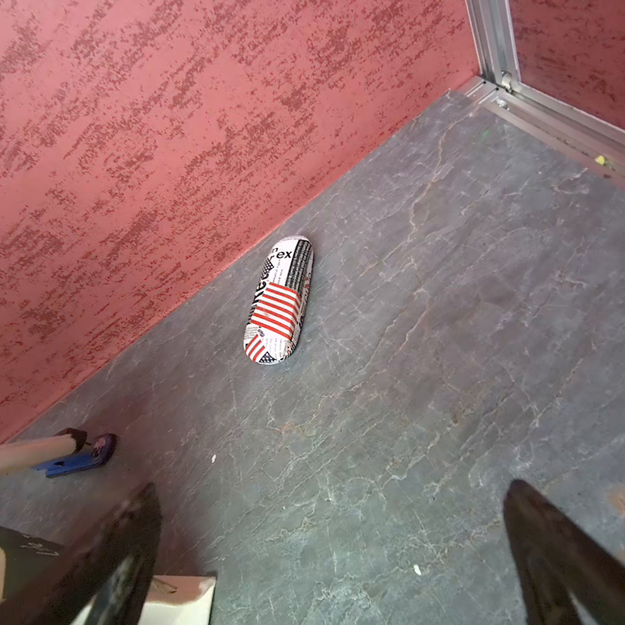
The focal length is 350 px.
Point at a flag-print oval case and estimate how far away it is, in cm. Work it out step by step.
Location: (279, 299)
Endpoints: (264, 363), (297, 236)
Apparent size = √((297 − 264)² + (363 − 236)²) = 131 px
Actual size ≈ 15.3 cm
Distance from the camera = focal length × actual size / apparent size = 350 × 15.3 / 131 = 40.9 cm
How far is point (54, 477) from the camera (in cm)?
53.5
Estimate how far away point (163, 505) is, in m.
0.386
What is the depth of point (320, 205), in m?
0.506
